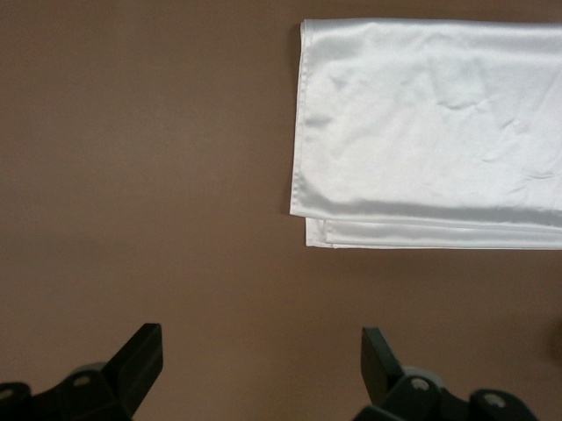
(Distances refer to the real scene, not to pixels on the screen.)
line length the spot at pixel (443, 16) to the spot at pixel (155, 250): 0.600 metres
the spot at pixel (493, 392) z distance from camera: 0.101 metres
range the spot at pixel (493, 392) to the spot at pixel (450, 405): 0.013 metres
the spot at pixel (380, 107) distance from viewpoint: 0.546 metres
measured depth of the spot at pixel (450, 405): 0.102 metres
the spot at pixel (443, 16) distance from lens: 0.531 metres
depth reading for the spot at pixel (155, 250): 0.576 metres
